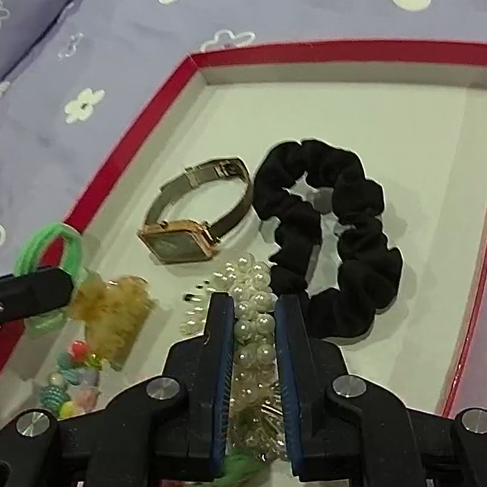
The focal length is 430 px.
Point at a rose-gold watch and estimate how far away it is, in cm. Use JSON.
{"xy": [173, 241], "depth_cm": 20.1}
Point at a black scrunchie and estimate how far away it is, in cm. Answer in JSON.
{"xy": [369, 275], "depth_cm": 15.0}
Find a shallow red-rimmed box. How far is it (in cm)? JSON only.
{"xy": [422, 110], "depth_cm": 20.7}
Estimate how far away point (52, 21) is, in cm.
53.9
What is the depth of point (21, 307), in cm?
15.9
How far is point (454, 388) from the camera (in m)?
0.106
